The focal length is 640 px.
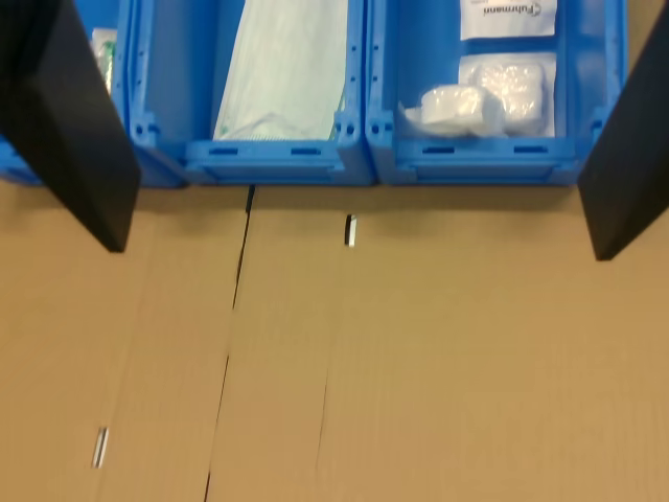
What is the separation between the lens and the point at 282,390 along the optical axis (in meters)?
0.45

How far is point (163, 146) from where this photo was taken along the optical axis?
445 mm

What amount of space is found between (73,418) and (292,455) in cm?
16.2

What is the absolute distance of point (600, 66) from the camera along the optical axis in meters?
0.39

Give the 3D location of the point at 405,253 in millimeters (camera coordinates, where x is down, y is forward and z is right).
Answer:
(3, 479, 50)

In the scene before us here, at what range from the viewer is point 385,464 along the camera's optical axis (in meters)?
0.42

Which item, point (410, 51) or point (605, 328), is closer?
point (605, 328)

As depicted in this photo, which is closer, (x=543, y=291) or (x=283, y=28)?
(x=543, y=291)

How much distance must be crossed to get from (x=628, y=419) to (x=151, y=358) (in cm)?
32.9

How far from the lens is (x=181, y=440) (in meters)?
0.45

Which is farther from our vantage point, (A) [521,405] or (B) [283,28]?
(B) [283,28]

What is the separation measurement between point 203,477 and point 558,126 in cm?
35.5

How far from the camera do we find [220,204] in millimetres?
518

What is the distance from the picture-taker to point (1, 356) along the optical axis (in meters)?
0.49

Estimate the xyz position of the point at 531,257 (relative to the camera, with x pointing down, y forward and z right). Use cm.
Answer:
(0.6, 46.6, 14.0)

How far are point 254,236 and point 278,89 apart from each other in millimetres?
120

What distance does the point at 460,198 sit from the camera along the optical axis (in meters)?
0.49
